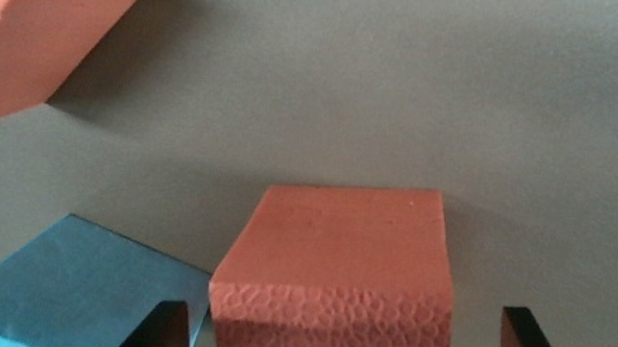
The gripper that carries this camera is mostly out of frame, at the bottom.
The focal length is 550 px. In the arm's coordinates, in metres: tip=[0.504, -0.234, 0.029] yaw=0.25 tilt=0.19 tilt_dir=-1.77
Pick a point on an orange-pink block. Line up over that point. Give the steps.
Orange-pink block: pixel (333, 298)
Going straight down, the gripper lands at: (345, 335)
Gap right in the image ~ 0.002 m
Gap up in the image ~ 0.028 m
Image right, in the arm's axes = (cos(yaw), sin(yaw)) = (cos(0.25), sin(0.25)) = (0.969, 0.247)
Image up, in the arm's axes = (-sin(yaw), cos(yaw)) = (-0.247, 0.969)
Move = gap right * image right + gap up * image up = 0.002 * (0.969, 0.247) + 0.028 * (-0.247, 0.969) = (-0.005, 0.028) m
New position = tip + move = (0.504, -0.234) + (-0.005, 0.028) = (0.499, -0.206) m
Length of the move = sqrt((-0.005)**2 + 0.028**2) = 0.028 m
Already lined up (within 0.02 m)? 0.028 >= 0.02, so no
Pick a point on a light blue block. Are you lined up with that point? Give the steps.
Light blue block: pixel (57, 306)
Going straight down, the gripper lands at: (345, 335)
Gap right in the image ~ -0.086 m
Gap up in the image ~ 0.010 m
Image right, in the arm's axes = (cos(yaw), sin(yaw)) = (cos(0.25), sin(0.25)) = (0.969, 0.247)
Image up, in the arm's axes = (-sin(yaw), cos(yaw)) = (-0.247, 0.969)
Move = gap right * image right + gap up * image up = -0.086 * (0.969, 0.247) + 0.010 * (-0.247, 0.969) = (-0.086, -0.012) m
New position = tip + move = (0.504, -0.234) + (-0.086, -0.012) = (0.418, -0.246) m
Length of the move = sqrt((-0.086)**2 + (-0.012)**2) = 0.087 m
Lined up (within 0.02 m)? 0.087 >= 0.02, so no
